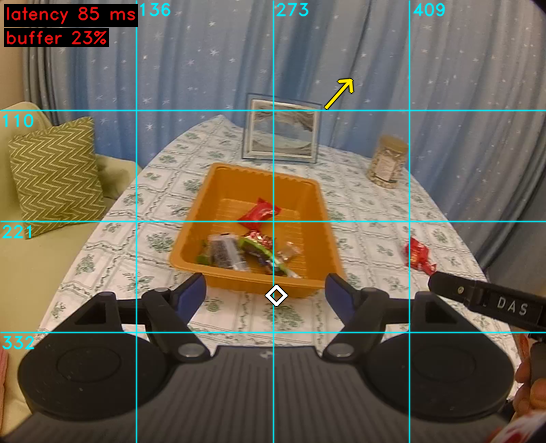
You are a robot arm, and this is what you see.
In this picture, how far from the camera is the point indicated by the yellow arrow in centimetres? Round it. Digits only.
76

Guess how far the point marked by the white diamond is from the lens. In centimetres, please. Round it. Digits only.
33

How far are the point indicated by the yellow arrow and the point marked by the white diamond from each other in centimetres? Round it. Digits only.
77

